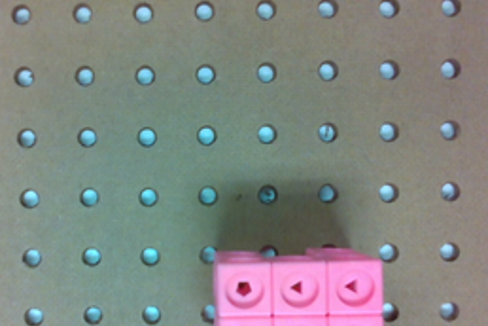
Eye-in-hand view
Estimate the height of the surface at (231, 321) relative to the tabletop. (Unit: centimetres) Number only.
4.0
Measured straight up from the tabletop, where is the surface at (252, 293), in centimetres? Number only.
3.8
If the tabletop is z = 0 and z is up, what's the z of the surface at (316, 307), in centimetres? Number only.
4.0
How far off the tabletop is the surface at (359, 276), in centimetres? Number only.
3.9
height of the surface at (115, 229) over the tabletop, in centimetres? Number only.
0.0
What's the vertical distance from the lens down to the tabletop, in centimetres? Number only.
24.5
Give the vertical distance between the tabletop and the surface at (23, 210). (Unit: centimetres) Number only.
0.0
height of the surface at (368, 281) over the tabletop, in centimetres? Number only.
4.0
